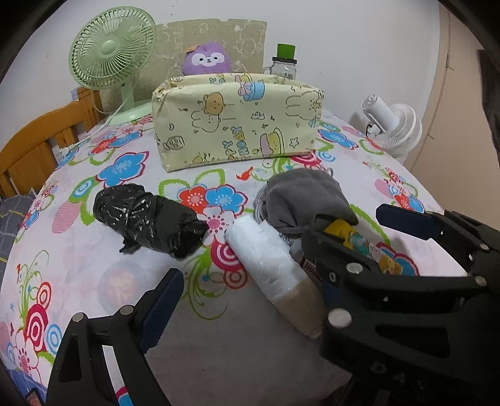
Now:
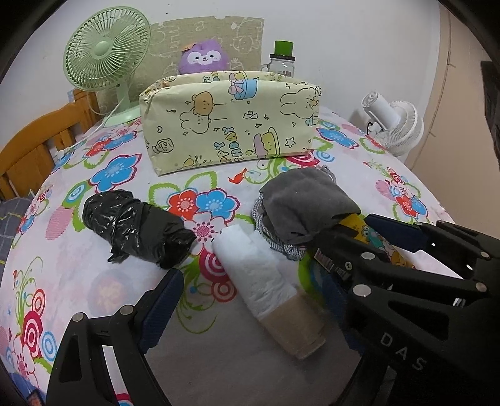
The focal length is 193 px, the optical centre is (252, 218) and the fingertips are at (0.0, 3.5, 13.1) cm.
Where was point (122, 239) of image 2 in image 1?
[136, 230]
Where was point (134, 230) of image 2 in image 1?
[148, 221]
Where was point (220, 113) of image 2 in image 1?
[229, 113]
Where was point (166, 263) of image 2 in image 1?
[179, 253]
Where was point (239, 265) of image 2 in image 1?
[251, 253]
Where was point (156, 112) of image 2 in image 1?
[168, 110]
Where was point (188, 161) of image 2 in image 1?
[197, 158]
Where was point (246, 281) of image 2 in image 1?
[258, 267]
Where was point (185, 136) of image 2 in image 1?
[196, 134]
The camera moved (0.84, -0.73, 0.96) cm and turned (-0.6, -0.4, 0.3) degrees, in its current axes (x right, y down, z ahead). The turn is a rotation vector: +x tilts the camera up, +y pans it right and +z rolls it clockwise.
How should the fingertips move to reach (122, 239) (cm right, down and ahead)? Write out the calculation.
In image 1: (136, 230)
Lens distortion: too large to triangulate
Estimated depth ~ 11.8 cm
Right of the camera ~ -9.5 cm
Down from the camera ~ 1.6 cm
From the fingertips = (right, down, depth) - fingertips = (-9.5, 1.6, 11.8) - (0.0, 3.5, 13.1) = (-9.5, -1.9, -1.3) cm
Would the fingertips close on that exact spot? no
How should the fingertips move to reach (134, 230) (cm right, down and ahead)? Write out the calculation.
In image 1: (148, 221)
Lens distortion: too large to triangulate
Estimated depth ~ 11.9 cm
Right of the camera ~ -8.4 cm
Down from the camera ~ 0.9 cm
From the fingertips = (right, down, depth) - fingertips = (-8.4, 0.9, 11.9) - (0.0, 3.5, 13.1) = (-8.4, -2.6, -1.2) cm
Would the fingertips close on that exact spot? no
